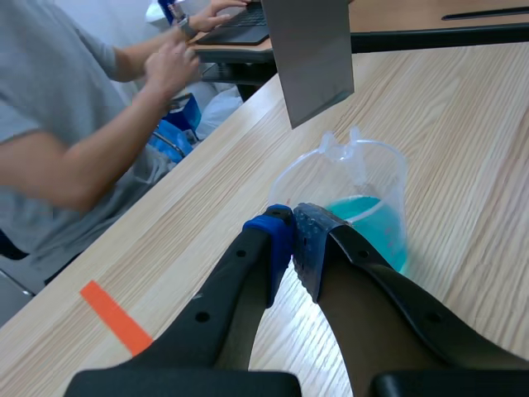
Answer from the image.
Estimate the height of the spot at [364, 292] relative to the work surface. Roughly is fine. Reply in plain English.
Measured up from the work surface, the spot at [364, 292] is at 16 cm.
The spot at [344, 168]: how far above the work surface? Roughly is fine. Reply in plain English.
Measured up from the work surface, the spot at [344, 168] is at 6 cm.
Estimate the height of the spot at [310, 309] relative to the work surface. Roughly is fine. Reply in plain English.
Relative to the work surface, the height of the spot at [310, 309] is 0 cm.
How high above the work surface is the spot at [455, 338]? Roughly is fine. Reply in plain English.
Measured up from the work surface, the spot at [455, 338] is at 17 cm.
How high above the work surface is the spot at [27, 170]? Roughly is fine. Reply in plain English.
Relative to the work surface, the height of the spot at [27, 170] is 8 cm.
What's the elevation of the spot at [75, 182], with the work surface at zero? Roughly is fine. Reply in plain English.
The spot at [75, 182] is 3 cm above the work surface.
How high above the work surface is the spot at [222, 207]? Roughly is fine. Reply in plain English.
The spot at [222, 207] is 0 cm above the work surface.
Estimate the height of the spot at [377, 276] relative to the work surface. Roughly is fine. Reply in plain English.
The spot at [377, 276] is 16 cm above the work surface.
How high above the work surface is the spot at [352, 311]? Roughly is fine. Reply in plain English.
The spot at [352, 311] is 15 cm above the work surface.
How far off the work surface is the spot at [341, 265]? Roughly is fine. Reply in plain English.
Measured up from the work surface, the spot at [341, 265] is at 16 cm.
